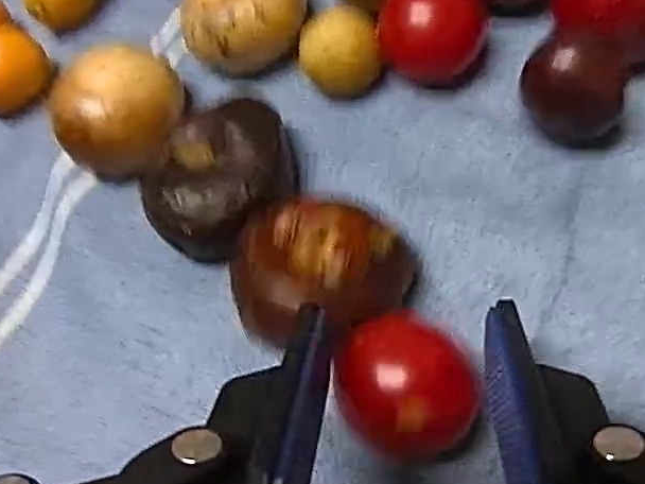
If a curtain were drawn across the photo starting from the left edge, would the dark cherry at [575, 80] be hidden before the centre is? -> no
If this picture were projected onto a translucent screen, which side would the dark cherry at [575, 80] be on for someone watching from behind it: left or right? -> left
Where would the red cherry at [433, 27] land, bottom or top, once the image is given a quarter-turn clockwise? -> bottom
